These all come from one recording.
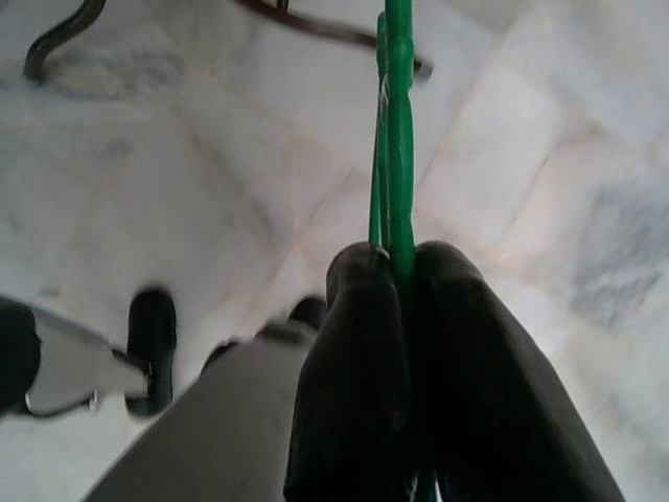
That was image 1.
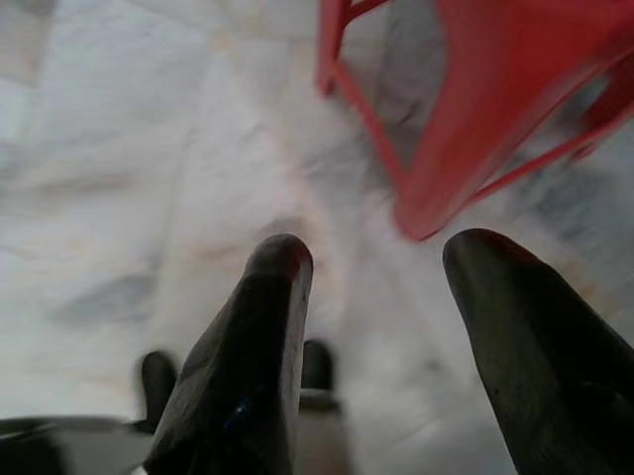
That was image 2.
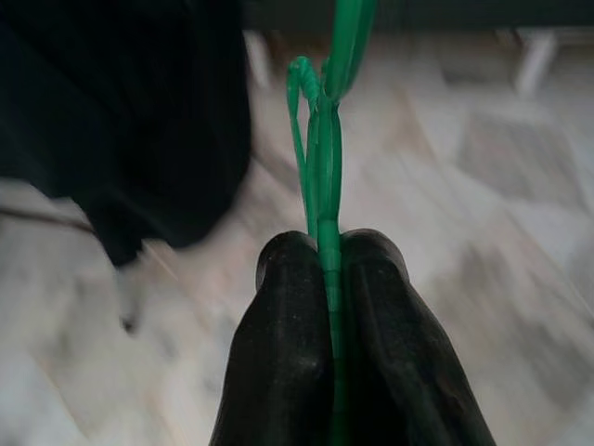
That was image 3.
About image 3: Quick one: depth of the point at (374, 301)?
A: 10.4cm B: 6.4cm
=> B
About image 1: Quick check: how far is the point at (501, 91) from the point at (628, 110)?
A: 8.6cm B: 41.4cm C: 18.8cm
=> C
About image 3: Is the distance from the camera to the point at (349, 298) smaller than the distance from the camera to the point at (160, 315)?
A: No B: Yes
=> B
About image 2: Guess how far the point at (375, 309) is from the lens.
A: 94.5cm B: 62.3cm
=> B
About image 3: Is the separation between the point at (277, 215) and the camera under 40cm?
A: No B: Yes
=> A
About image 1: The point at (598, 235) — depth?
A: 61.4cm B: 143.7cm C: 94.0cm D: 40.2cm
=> A
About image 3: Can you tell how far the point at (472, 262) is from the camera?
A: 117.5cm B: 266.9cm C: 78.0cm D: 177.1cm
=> C
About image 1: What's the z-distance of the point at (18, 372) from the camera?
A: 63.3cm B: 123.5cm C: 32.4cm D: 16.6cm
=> C
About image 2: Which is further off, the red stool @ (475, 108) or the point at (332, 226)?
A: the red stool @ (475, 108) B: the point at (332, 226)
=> B
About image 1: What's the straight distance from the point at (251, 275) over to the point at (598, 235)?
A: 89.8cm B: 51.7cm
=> B
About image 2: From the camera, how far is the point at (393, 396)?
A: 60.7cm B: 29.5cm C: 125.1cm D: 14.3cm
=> A
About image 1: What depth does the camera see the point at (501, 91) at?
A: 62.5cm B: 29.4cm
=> A
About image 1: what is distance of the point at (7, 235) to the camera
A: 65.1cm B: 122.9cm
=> A
